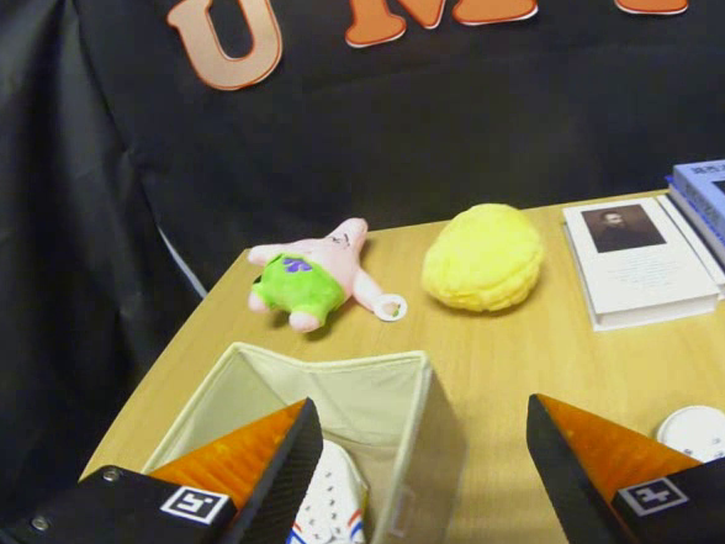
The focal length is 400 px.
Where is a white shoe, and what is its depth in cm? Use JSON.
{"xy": [698, 429], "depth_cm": 25.0}
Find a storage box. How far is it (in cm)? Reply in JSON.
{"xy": [386, 415], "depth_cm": 30.1}
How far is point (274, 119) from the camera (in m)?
0.788
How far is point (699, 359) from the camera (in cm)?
34.5
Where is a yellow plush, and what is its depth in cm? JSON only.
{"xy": [485, 254], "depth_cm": 47.0}
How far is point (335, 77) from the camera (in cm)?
72.2
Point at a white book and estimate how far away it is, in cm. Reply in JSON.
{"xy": [649, 285], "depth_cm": 42.6}
